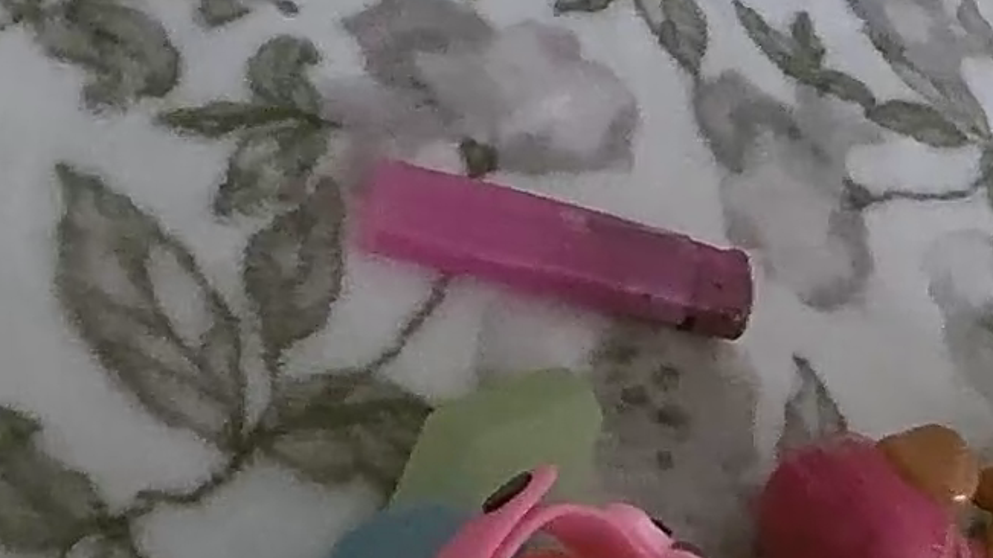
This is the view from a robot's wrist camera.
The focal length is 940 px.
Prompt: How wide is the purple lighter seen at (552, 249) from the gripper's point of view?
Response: It measures about 0.019 m.

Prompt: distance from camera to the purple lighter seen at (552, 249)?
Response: Depth: 0.175 m.

